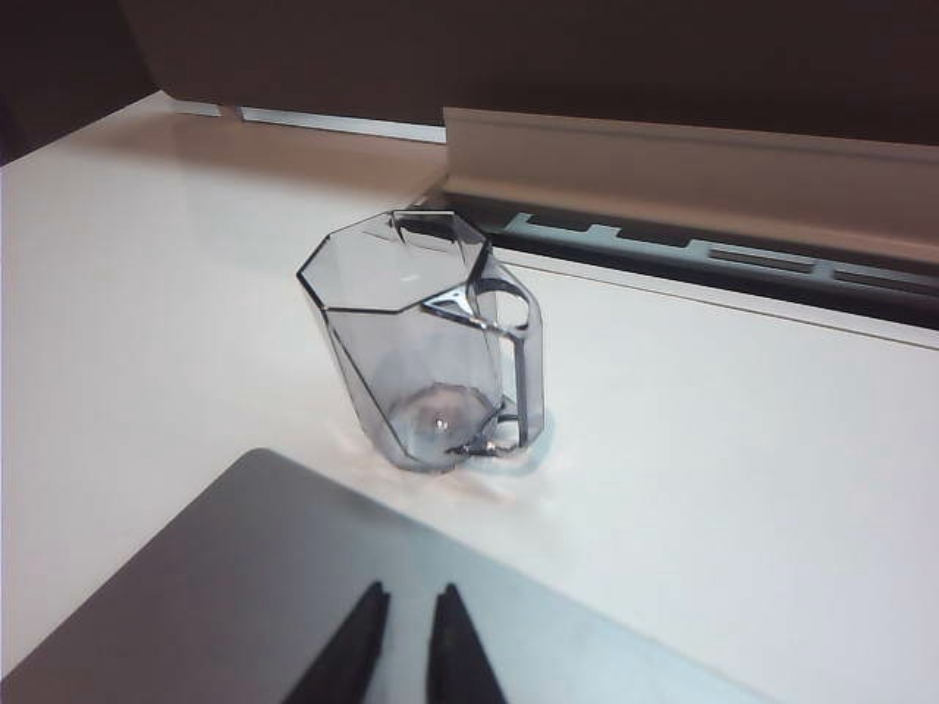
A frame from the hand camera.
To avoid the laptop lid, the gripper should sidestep right.
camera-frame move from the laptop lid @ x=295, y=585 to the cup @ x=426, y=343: 50 millimetres right, 93 millimetres up and 1 millimetre forward
